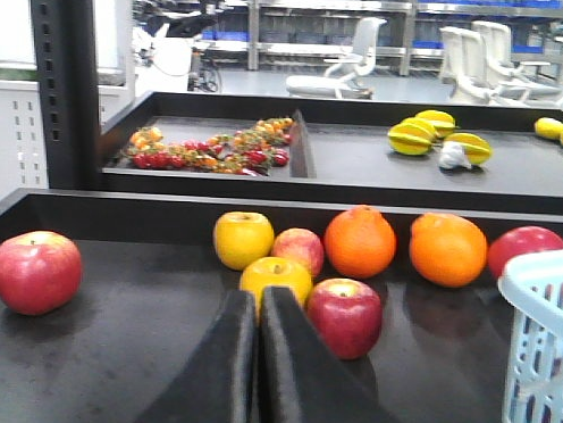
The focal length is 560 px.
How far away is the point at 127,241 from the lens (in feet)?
2.715

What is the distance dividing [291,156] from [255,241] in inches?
22.73

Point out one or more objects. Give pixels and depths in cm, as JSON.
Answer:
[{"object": "red apple", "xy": [345, 317], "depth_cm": 57.4}, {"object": "yellow fruit", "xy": [272, 276], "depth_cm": 61.9}]

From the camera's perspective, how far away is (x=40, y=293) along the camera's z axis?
597 mm

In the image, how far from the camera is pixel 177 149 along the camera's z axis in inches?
46.60

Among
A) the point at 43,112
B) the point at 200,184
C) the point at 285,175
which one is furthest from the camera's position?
the point at 285,175

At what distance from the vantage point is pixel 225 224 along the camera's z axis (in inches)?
29.46

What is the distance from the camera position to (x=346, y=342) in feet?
1.894

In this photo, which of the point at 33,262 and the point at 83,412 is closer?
the point at 83,412

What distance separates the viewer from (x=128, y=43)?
1.398 m

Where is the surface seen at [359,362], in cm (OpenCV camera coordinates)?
(8.1, 15.7, 60.0)

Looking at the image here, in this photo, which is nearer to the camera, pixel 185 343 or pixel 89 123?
pixel 185 343

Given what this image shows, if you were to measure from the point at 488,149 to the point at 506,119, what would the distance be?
0.393 m

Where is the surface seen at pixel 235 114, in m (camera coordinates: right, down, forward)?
(-0.129, -0.273, 1.560)

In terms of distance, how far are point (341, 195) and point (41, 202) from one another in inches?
17.96

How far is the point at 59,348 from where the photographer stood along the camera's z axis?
577 mm

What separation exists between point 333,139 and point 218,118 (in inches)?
13.46

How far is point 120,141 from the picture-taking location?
4.038ft
